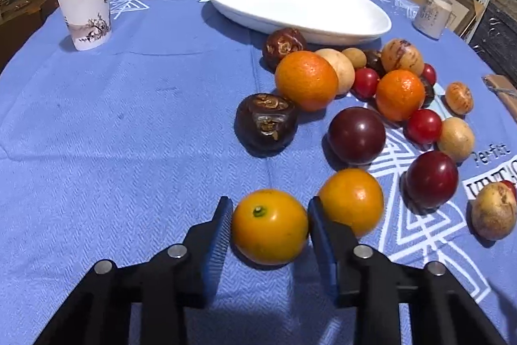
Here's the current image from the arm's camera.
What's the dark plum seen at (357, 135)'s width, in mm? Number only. 38
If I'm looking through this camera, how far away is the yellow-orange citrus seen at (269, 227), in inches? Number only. 3.9
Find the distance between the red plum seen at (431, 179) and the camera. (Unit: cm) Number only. 13.4
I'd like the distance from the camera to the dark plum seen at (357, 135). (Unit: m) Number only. 0.149
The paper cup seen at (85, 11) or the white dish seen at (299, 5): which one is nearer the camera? paper cup
